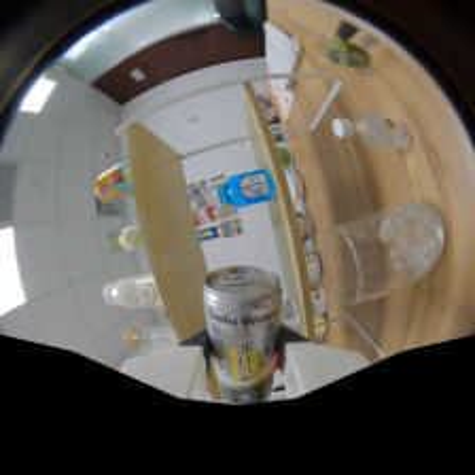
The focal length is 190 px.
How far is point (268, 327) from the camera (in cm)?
9.4
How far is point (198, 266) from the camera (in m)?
0.352
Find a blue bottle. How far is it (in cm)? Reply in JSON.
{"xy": [253, 187], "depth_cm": 20.1}
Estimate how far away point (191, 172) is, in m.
2.023
